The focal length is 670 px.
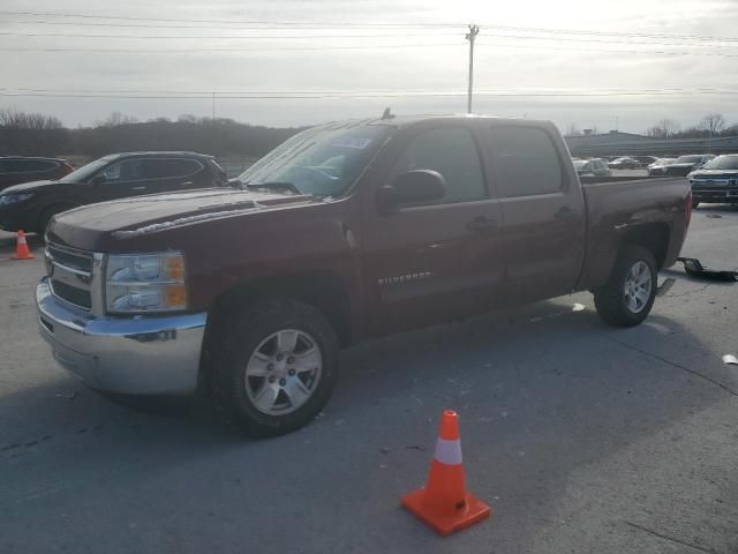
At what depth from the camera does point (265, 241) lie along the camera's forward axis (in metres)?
3.90

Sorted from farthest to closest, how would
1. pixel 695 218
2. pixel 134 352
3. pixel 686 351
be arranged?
pixel 695 218 > pixel 686 351 > pixel 134 352

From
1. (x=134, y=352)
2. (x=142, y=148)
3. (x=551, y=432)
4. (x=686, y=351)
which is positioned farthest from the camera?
(x=142, y=148)

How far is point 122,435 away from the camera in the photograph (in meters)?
4.12

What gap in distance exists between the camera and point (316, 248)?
4.10 m

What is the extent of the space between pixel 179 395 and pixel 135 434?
650 mm

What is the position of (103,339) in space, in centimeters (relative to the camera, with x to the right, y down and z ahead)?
(-141, 33, 357)

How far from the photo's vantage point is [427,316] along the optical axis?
190 inches

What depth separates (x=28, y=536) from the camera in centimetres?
307

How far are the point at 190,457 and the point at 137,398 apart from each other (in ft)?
1.52

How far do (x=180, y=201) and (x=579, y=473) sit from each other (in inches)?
118

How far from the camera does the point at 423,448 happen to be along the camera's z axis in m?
3.96

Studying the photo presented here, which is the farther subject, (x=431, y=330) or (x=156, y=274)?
(x=431, y=330)

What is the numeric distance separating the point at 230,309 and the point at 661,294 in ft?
18.7

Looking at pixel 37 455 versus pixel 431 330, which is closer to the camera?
pixel 37 455

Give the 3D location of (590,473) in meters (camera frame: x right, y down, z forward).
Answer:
(1.21, 1.07, 3.67)

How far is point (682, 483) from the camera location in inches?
141

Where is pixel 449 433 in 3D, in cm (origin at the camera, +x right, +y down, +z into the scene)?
(37, 72, 311)

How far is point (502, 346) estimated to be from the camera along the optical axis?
19.4 ft

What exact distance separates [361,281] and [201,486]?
1.60m

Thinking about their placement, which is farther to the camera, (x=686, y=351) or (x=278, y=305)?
(x=686, y=351)

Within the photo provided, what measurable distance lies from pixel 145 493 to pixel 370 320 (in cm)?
177

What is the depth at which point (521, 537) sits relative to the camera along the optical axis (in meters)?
3.09
